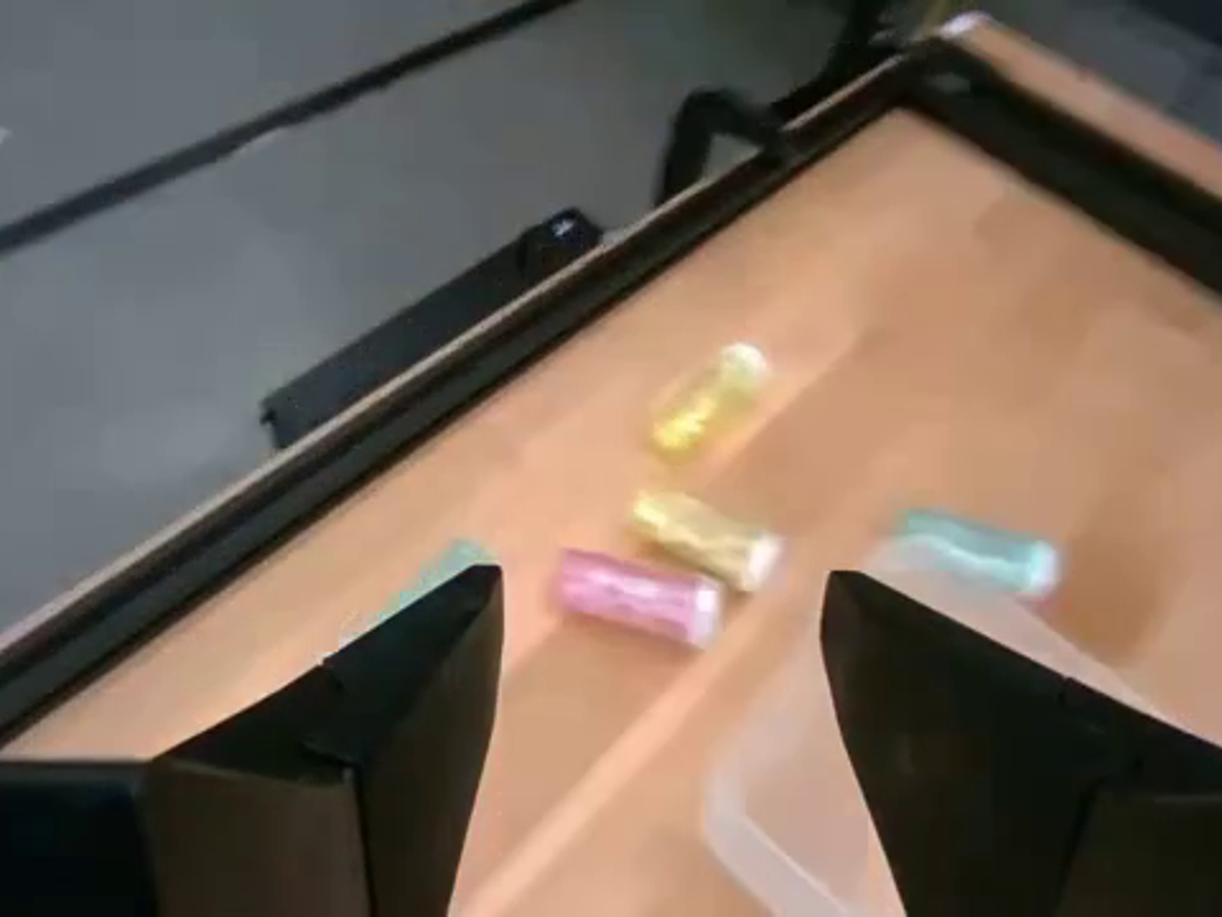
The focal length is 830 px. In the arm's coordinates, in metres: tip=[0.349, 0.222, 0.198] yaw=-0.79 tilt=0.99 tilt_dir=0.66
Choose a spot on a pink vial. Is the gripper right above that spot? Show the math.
Pink vial: at (637, 594)
Going straight down, the gripper lands at: (518, 883)
Gap right in the picture: about 0.040 m
Gap up in the picture: about 0.100 m
Picture right, in the arm's axes = (cos(yaw), sin(yaw)) = (cos(-0.79), sin(-0.79)) = (0.704, -0.710)
Picture up, in the arm's axes = (-sin(yaw), cos(yaw)) = (0.710, 0.704)
Move = gap right * picture right + gap up * picture up = 0.040 * (0.704, -0.710) + 0.100 * (0.710, 0.704) = (0.099, 0.042) m
New position = tip + move = (0.349, 0.222) + (0.099, 0.042) = (0.448, 0.264) m
Distance to move = sqrt(0.099^2 + 0.042^2) = 0.108 m
Lined up (within 0.02 m)? 0.108 >= 0.02, so no
